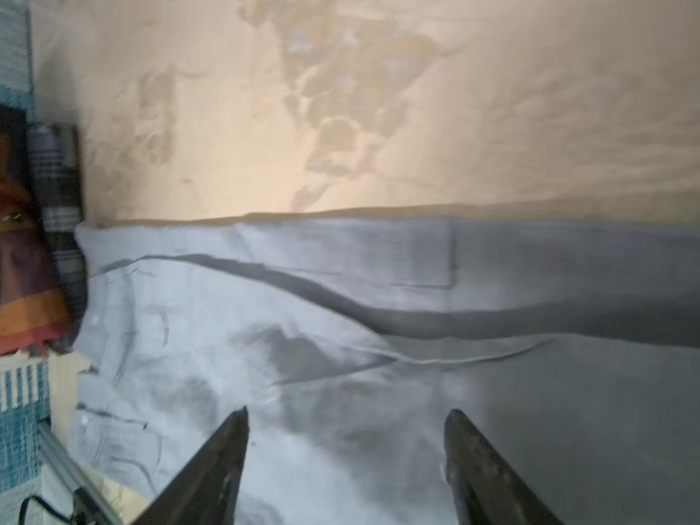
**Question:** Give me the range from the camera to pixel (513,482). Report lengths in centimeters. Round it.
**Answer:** 7 centimeters

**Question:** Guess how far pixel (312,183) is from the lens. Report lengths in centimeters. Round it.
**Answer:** 19 centimeters

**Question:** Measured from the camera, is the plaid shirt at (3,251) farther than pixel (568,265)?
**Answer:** Yep

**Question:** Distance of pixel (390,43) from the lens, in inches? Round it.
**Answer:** 6 inches

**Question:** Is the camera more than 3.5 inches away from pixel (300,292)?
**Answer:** Yep

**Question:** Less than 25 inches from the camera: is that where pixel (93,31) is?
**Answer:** Yep

